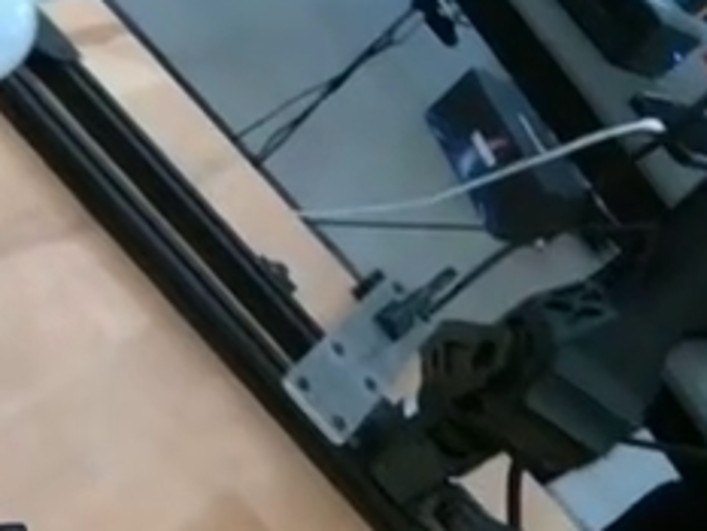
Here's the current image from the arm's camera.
Please tell me the depth of point 174,1 as seen from the camera.
Answer:
Approx. 2.788 m
I want to know how far point 25,95 is from the camera.
Answer:
Approx. 0.578 m
Please estimate how far point 25,95 lies from point 653,256.
Answer:
Approx. 0.358 m
does the camera sit more than 0.4 m from point 65,262
Return a boolean.
Answer:
True
From this vantage point, how far off is point 556,317?
Answer:
Approx. 0.526 m
Quick one: depth of point 153,283?
Answer:
Approx. 0.576 m
Compute the depth of point 653,256 in camera coordinates.
Answer:
Approx. 0.526 m
